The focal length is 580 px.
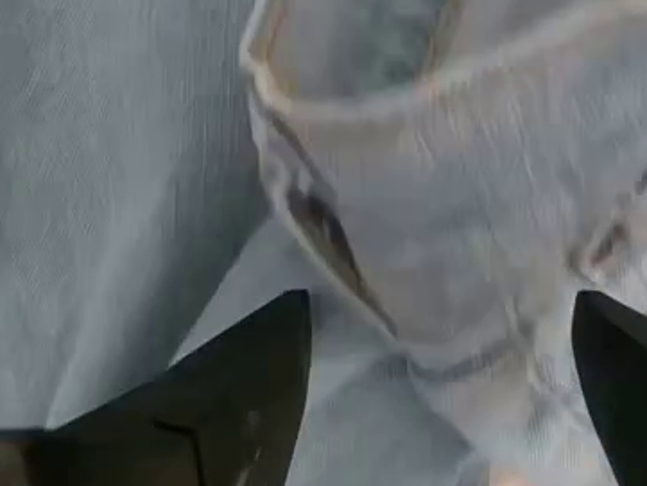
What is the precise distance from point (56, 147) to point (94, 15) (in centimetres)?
2.7

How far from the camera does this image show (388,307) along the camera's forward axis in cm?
11.2

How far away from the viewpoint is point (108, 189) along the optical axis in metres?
0.123

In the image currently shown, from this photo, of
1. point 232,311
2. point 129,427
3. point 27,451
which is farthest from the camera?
point 232,311

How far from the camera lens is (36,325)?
130 mm

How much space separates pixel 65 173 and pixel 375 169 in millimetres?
65

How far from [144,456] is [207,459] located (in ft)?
0.039

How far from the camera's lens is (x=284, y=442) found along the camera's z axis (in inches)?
3.62

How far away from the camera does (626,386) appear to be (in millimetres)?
82

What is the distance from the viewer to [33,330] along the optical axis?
0.427ft

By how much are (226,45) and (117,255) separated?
0.048 metres

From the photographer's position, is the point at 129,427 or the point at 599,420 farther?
the point at 599,420

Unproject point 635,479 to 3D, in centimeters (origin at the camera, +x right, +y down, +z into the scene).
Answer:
(4.6, 3.5, 8.1)

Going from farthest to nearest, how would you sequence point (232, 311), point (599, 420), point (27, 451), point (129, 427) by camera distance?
point (232, 311), point (599, 420), point (129, 427), point (27, 451)

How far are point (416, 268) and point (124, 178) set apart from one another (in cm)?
6.1

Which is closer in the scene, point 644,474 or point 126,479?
point 126,479

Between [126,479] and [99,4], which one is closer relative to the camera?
[126,479]

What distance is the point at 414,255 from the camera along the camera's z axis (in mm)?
109

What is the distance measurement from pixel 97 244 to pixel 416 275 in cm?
6.6

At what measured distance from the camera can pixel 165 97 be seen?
0.117 m

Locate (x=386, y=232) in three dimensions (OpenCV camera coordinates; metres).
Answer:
(0.012, -0.002, 0.107)

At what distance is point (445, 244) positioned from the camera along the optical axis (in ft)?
0.353

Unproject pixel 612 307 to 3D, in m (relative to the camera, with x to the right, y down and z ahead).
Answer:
(0.048, 0.011, 0.092)
